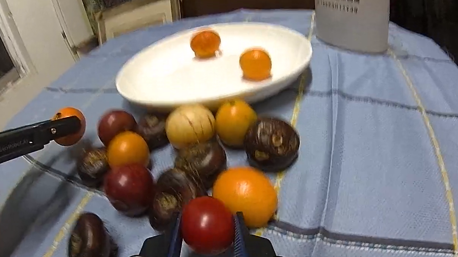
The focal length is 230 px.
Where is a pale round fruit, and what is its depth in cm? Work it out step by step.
Position in the image: (190, 125)
Opposite edges: (165, 131), (214, 117)
Size in the image = √((214 - 165)² + (131 - 117)²) = 51 px
Actual size ≈ 4.1 cm
Depth = focal length · actual size / size in the image = 230 · 4.1 / 51 = 18.5 cm
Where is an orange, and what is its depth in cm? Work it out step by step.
Position in the image: (243, 188)
Opposite edges: (223, 171), (272, 214)
Size in the image = √((272 - 223)² + (214 - 171)²) = 65 px
Actual size ≈ 4.0 cm
Depth = focal length · actual size / size in the image = 230 · 4.0 / 65 = 14.2 cm
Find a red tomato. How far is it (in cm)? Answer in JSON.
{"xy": [207, 223], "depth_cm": 10.5}
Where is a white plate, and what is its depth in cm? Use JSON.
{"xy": [163, 77], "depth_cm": 31.8}
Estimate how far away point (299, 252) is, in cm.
12.4
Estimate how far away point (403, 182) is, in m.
0.133
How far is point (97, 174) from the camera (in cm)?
19.3
